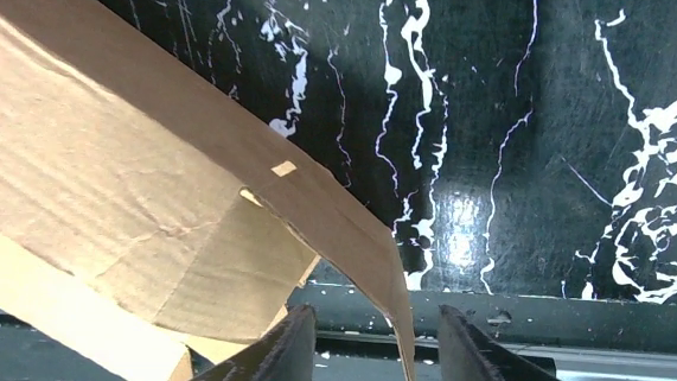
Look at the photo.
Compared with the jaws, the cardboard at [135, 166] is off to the left.
